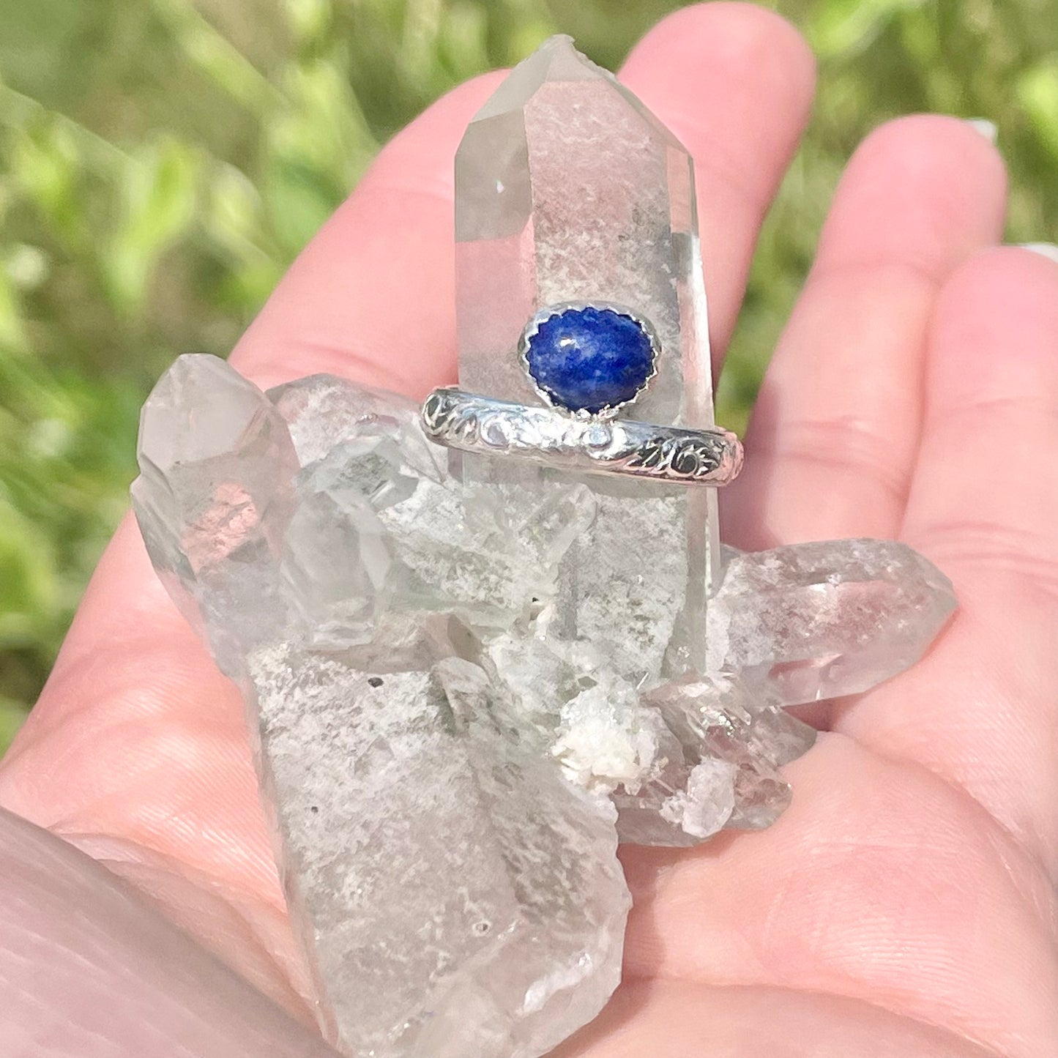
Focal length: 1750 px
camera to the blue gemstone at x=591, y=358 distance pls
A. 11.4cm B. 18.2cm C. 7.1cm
A.

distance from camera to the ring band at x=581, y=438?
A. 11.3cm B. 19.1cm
A.

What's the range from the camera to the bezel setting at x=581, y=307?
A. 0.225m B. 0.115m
B.

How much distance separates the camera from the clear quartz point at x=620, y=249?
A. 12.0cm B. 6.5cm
A.

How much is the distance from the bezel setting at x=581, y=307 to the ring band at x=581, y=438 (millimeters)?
9mm.

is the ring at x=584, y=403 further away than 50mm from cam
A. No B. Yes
B.

